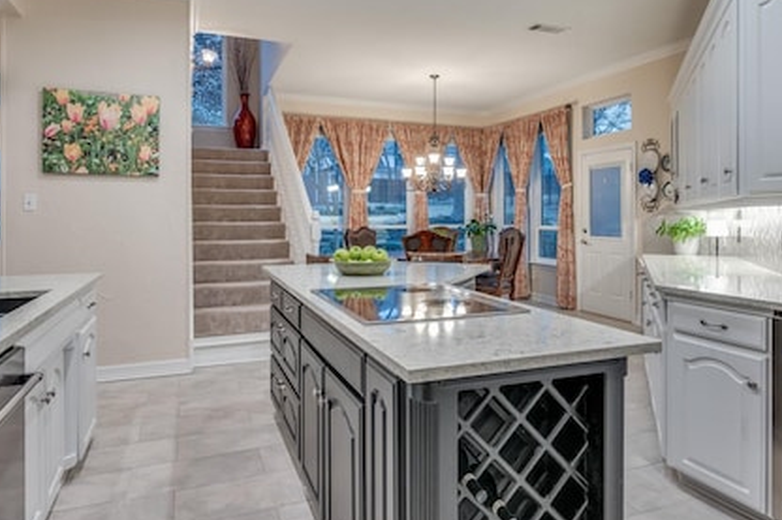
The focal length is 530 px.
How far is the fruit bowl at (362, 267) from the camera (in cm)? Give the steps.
Endpoints: (335, 267), (390, 266)
Physical span ≈ 28.4 cm
Span in pixels = √((390 - 335)² + (267 - 266)²) = 55 px
Depth = focal length · physical span / span in pixels = 530 · 28.4 / 55 = 273.7 cm
